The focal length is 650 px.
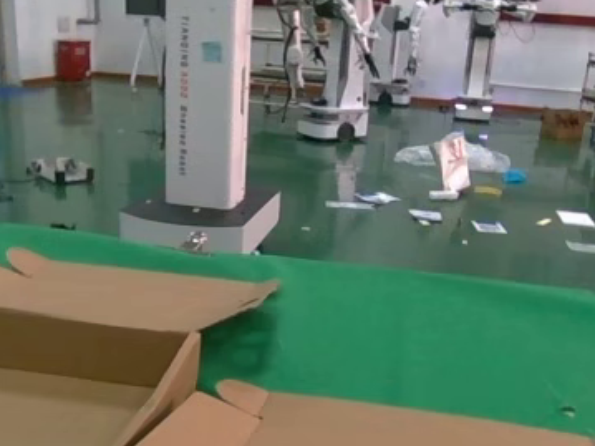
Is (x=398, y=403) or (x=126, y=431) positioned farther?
(x=398, y=403)

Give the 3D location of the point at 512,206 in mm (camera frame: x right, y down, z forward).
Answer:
(1331, -100, 4001)

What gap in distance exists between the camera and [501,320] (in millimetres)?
662

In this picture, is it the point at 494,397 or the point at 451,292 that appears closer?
the point at 494,397

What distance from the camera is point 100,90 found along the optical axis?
290.75 inches

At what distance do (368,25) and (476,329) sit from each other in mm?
5411

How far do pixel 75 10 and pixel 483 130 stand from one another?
448.4 centimetres

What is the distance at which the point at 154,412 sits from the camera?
0.396 meters

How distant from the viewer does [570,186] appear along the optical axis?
455.5 centimetres

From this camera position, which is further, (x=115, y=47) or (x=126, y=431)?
(x=115, y=47)

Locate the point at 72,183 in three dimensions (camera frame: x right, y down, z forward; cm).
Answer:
(-138.8, -24.2, 402.9)

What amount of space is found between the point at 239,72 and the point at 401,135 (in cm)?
371.6

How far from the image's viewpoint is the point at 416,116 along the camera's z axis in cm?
692.6

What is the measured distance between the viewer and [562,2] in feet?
21.212

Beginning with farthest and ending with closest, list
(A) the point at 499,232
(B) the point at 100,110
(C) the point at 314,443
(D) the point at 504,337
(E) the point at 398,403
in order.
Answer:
(B) the point at 100,110
(A) the point at 499,232
(D) the point at 504,337
(E) the point at 398,403
(C) the point at 314,443

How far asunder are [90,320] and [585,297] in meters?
0.530

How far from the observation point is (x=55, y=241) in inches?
31.79

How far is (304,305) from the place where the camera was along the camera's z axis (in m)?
0.672

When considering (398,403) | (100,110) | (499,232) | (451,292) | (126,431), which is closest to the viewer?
(126,431)

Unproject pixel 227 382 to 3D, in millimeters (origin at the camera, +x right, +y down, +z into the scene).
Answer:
(-54, 124, 501)

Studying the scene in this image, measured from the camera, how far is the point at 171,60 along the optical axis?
251.4cm

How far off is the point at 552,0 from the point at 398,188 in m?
3.534

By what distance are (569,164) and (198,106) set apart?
12.201 ft
